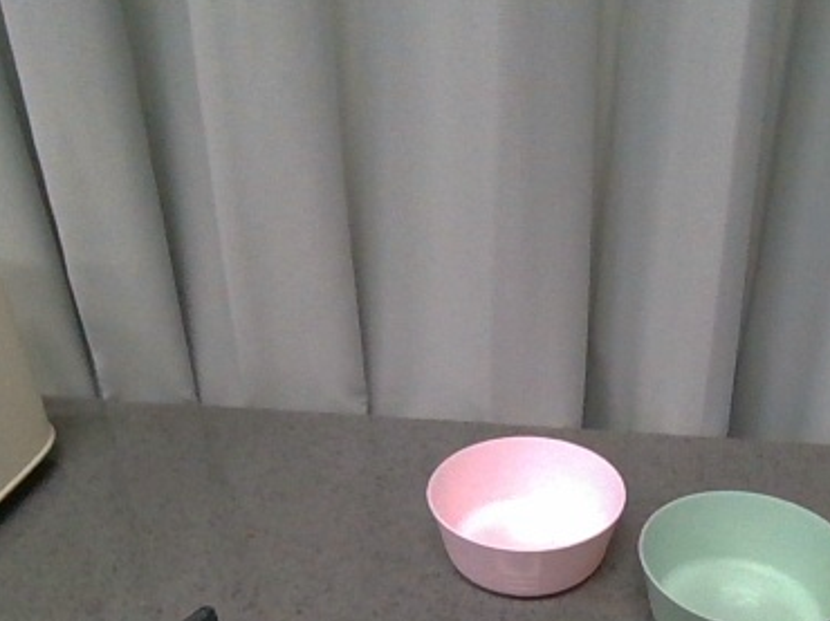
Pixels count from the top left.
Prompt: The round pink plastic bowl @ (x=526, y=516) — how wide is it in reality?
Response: The estimated width of the round pink plastic bowl @ (x=526, y=516) is 113 mm.

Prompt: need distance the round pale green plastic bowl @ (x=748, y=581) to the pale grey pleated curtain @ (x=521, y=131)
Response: Measured in 3D, the distance from the round pale green plastic bowl @ (x=748, y=581) to the pale grey pleated curtain @ (x=521, y=131) is 315 mm.

